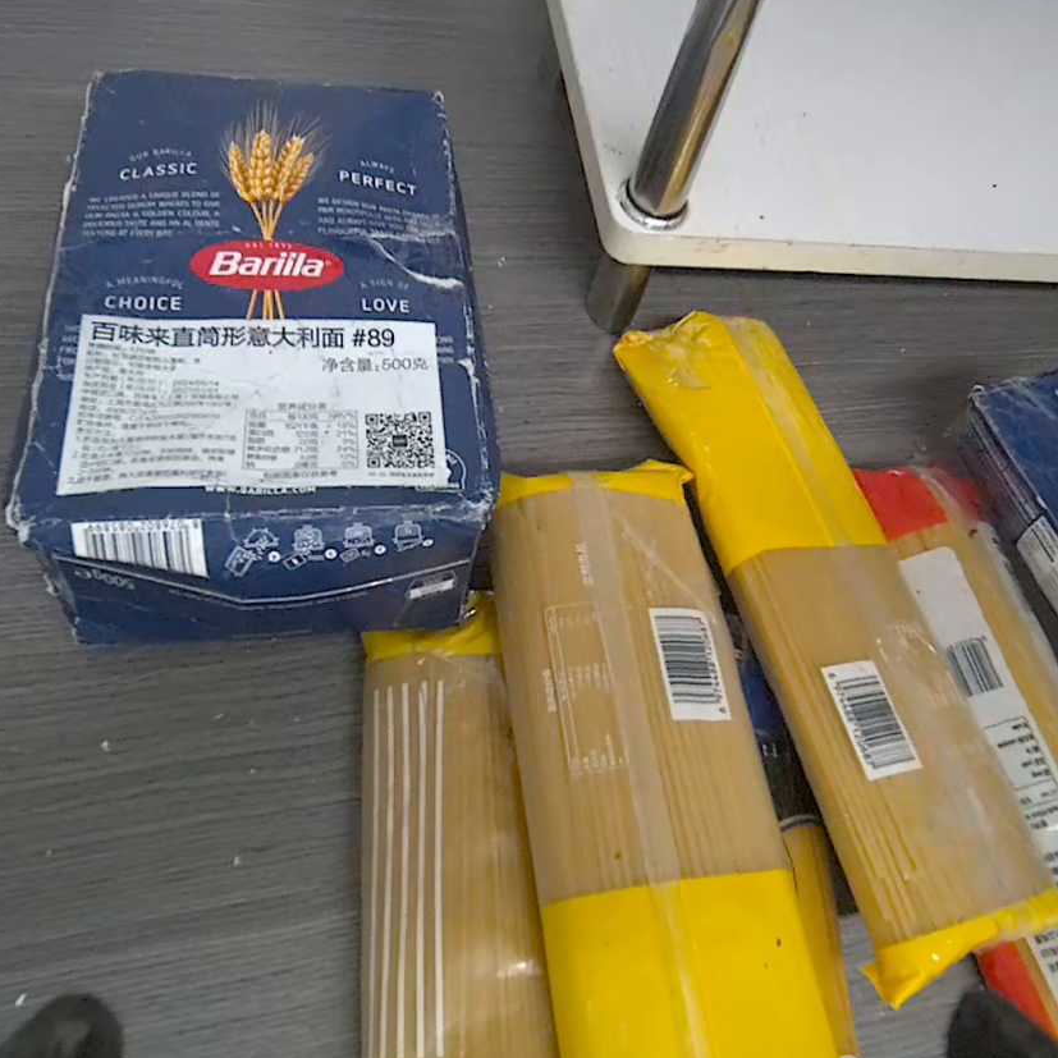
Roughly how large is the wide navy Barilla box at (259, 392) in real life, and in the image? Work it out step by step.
Actual span ≈ 20.7 cm
Edges: (242, 635), (282, 84)
Apparent span = √((282 - 242)² + (635 - 84)²) = 552 px
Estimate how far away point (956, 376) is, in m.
0.45
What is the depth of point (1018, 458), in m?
0.38
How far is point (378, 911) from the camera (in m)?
0.27
